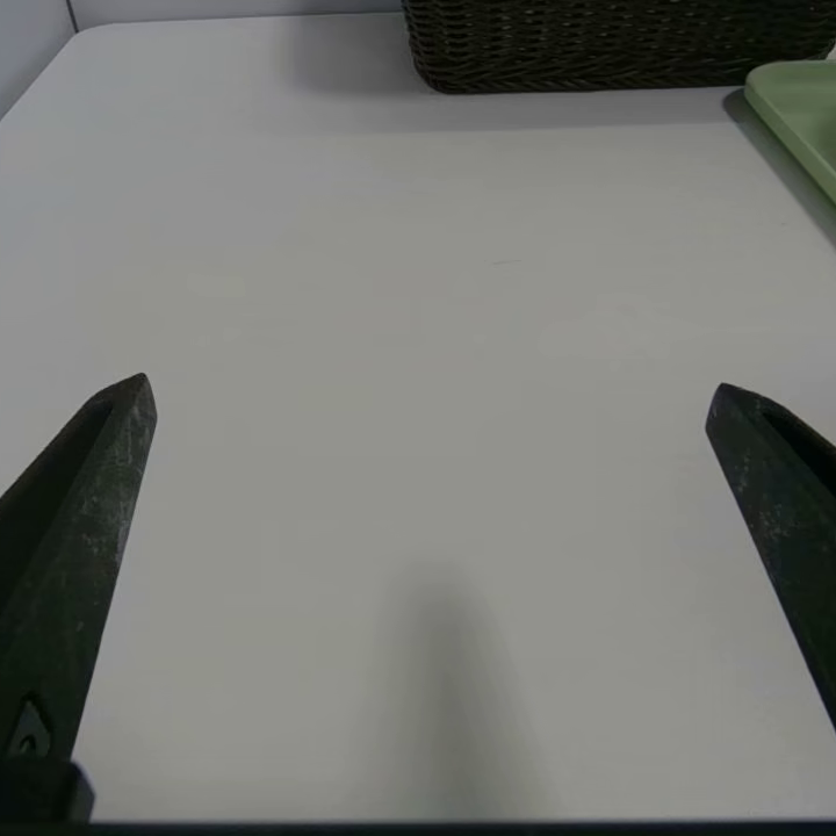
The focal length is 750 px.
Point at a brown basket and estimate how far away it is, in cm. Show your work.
Pixel: (494, 44)
Opposite edges: (411, 46), (833, 46)
Size in the image = 833 − 411 = 422 px
Real size ≈ 23.7 cm
Depth = focal length × real size ÷ size in the image = 750 × 23.7 ÷ 422 = 42.1 cm
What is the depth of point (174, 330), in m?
0.288
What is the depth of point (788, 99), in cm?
41.0
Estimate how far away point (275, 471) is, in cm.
23.4
